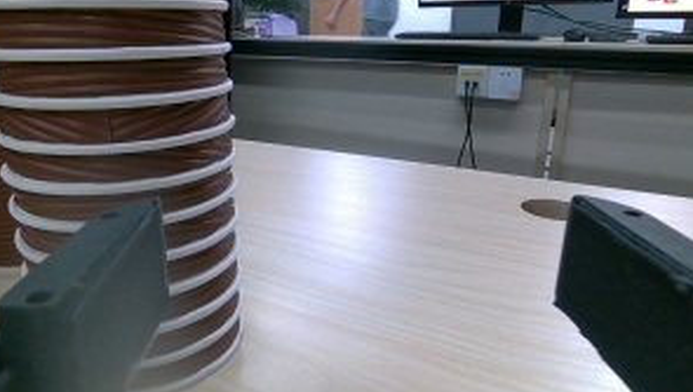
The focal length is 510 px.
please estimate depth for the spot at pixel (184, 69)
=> 16.8 cm.
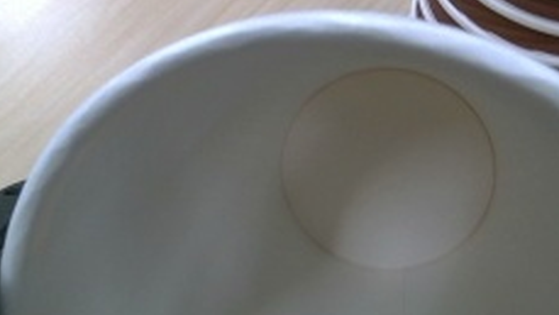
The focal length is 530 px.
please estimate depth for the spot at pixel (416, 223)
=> 12.4 cm.
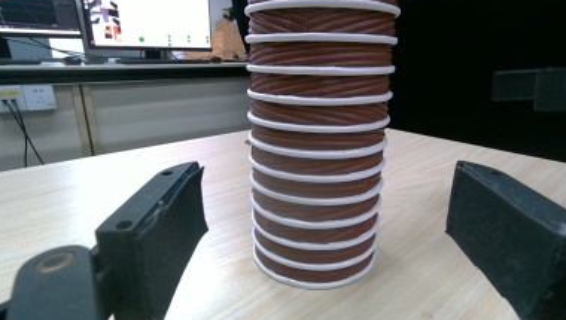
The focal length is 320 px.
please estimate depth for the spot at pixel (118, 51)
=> 160.6 cm.
